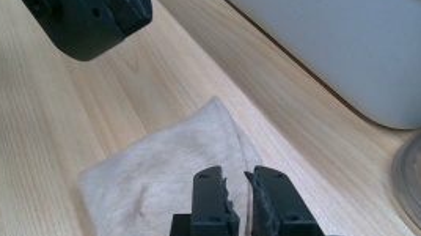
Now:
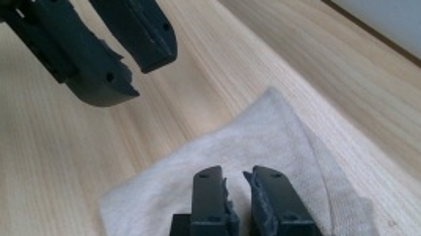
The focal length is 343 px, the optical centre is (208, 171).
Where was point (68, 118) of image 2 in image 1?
[47, 112]
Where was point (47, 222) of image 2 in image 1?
[30, 194]
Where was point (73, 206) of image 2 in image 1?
[52, 182]
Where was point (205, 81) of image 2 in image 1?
[165, 88]
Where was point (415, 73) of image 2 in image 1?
[323, 94]
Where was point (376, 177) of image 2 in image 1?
[288, 166]
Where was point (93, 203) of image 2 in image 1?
[70, 180]
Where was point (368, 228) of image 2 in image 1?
hidden
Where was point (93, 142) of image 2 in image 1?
[70, 132]
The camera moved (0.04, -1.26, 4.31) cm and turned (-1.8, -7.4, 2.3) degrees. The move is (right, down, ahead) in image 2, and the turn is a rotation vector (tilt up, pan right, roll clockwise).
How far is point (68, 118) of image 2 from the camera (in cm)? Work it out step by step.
In image 1: (47, 112)
Lens distortion: small
Corrected for the turn = (47, 112) rotated by (1.8, 7.4, -2.3) degrees = (95, 109)
Disparity in x = 95 − 68 = 27 px
Pixels from centre = 95 − 208 = -113 px
Depth = (focal length × move right − pixels from centre × move ahead) / disparity = (343 × 0.04 − (-113) × 4.31) / 27 = (13.72 − (-487.03)) / 27 = 500.75 / 27 = 18.5 cm
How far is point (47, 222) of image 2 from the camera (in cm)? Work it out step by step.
In image 1: (30, 194)
Lens distortion: small
Corrected for the turn = (30, 194) rotated by (1.8, 7.4, -2.3) degrees = (84, 188)
Disparity in x = 84 − 47 = 37 px
Pixels from centre = 84 − 208 = -124 px
Depth = (focal length × move right − pixels from centre × move ahead) / disparity = (343 × 0.04 − (-124) × 4.31) / 37 = (13.72 − (-534.44)) / 37 = 548.16 / 37 = 14.8 cm
